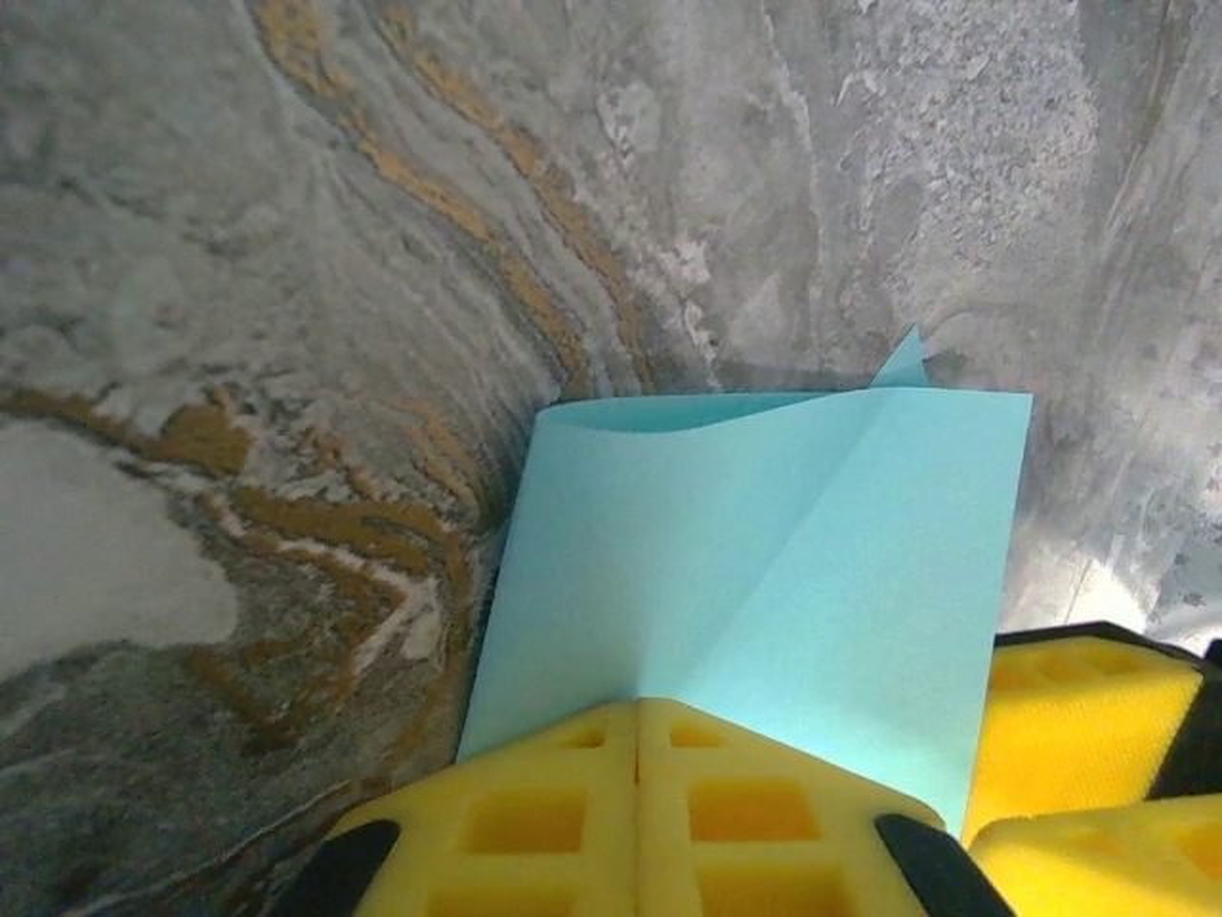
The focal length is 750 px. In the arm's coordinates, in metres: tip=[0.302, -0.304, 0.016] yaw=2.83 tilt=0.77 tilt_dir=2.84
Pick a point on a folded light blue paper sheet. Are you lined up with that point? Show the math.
Folded light blue paper sheet: pixel (764, 554)
Where the gripper would land if lowered vertically: (622, 734)
Error right in the image ≈ 0.024 m
Error up in the image ≈ 0.017 m
Image right, in the arm's axes = (cos(yaw), sin(yaw)) = (cos(2.83), sin(2.83)) = (-0.952, 0.307)
Image up, in the arm's axes = (-sin(yaw), cos(yaw)) = (-0.307, -0.952)
Move = error right · image right + error up · image up = 0.024 · (-0.952, 0.307) + 0.017 · (-0.307, -0.952) = (-0.028, -0.009) m
Goal = tip + move = (0.302, -0.304) + (-0.028, -0.009) = (0.274, -0.313) m
Length of the move = √((-0.028)² + (-0.009)²) = 0.029 m
Lined up (within 0.02 m)? 0.029 ≥ 0.02, so no
